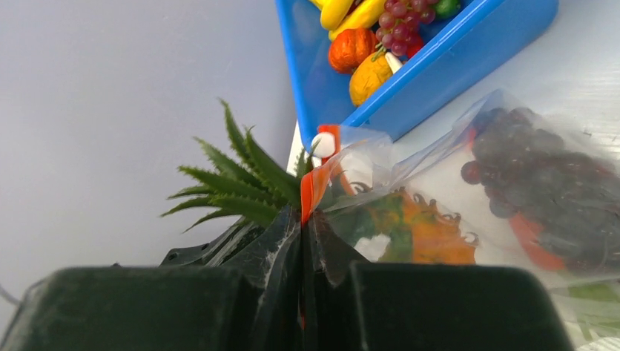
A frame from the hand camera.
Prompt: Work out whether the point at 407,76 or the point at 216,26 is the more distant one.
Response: The point at 216,26

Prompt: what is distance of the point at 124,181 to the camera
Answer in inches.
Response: 23.7 in

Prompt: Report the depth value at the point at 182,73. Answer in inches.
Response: 23.7 in

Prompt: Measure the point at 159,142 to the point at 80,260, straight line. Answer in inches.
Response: 10.5 in

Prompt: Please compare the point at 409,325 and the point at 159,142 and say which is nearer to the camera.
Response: The point at 409,325

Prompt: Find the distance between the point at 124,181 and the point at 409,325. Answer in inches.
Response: 26.6 in

